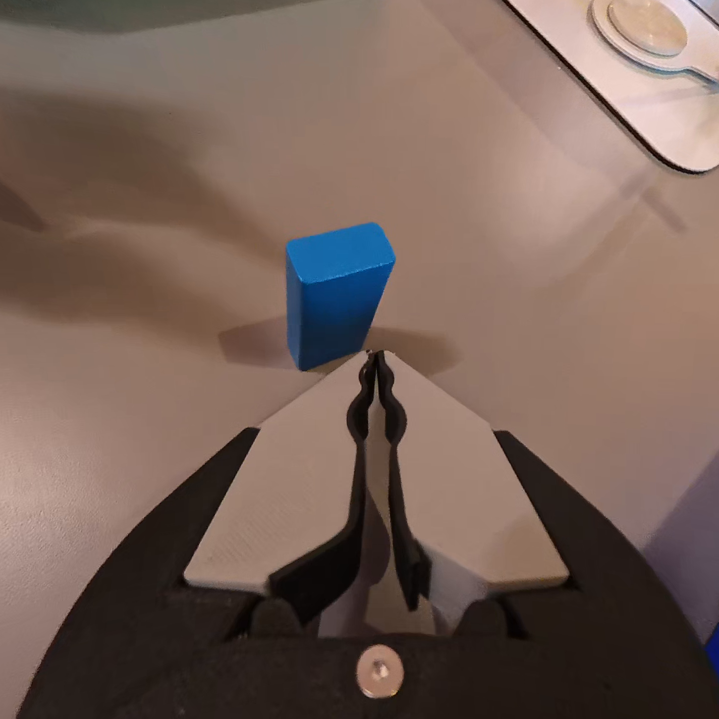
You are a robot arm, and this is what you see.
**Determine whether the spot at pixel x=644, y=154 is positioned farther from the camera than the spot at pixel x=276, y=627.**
yes

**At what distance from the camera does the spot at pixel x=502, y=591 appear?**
59 mm

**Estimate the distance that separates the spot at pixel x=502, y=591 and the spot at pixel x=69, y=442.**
147 mm

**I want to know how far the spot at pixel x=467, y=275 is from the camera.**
200 mm

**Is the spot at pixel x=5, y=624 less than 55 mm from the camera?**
no

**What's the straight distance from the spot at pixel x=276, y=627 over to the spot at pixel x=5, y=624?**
119 mm

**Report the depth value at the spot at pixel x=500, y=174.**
233 mm

